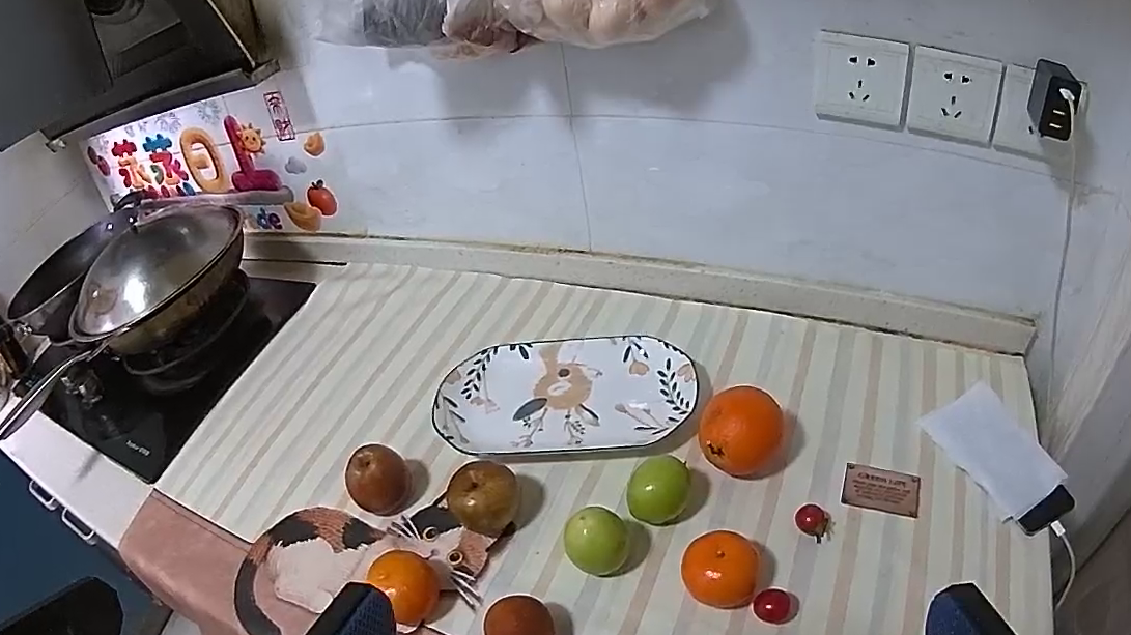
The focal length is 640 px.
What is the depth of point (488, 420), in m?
0.659
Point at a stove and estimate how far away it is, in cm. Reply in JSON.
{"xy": [137, 409], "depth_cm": 71.9}
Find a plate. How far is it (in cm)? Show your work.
Pixel: (569, 396)
Edge pixels: (433, 404), (698, 387)
Apparent span = sqrt((698 - 433)^2 + (404 - 387)^2) = 266 px
Physical span ≈ 28.1 cm
Distance = focal length * physical span / apparent span = 640 * 28.1 / 266 = 67.6 cm
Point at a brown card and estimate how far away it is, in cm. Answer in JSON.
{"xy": [880, 489], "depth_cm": 57.8}
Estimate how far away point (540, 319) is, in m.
0.782
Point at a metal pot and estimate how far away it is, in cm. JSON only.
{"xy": [154, 279], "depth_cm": 64.8}
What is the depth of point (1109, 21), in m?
0.394
